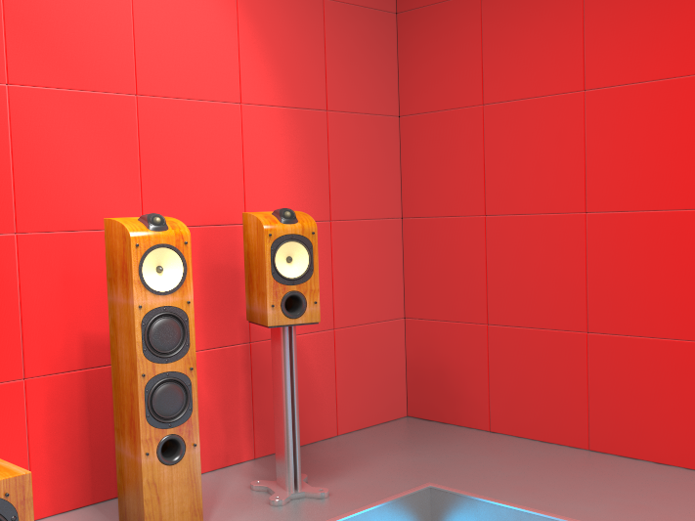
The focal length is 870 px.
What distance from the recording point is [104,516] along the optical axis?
2.99 meters

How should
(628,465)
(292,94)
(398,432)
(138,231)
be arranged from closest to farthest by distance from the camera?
(138,231) < (628,465) < (292,94) < (398,432)

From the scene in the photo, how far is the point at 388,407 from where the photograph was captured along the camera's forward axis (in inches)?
168

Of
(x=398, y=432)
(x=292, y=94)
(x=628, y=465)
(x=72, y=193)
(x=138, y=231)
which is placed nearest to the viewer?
(x=138, y=231)

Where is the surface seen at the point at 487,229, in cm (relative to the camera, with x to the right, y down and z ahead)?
(63, -14, 398)

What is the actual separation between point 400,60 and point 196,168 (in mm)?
1350

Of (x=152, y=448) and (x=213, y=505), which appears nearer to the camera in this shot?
(x=152, y=448)

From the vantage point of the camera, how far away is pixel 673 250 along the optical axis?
3382 millimetres

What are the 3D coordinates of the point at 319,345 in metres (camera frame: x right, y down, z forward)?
(-0.13, 0.39, 3.93)

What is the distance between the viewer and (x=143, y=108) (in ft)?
10.7

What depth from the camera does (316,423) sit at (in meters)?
3.92

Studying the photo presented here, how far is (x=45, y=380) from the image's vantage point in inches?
117

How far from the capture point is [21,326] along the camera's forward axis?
2921 mm

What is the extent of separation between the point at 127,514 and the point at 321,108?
198 cm

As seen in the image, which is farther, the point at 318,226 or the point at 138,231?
the point at 318,226

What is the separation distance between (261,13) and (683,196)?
185 centimetres

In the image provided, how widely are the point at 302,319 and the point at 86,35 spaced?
1.27 meters

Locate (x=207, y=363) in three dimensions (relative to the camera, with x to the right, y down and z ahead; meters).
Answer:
(-0.57, 0.42, 3.48)

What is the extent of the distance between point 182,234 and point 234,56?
3.65ft

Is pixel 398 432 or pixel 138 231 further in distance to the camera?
pixel 398 432

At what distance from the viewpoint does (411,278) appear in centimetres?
431

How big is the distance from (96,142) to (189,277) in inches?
28.4

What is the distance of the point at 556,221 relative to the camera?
12.2 ft
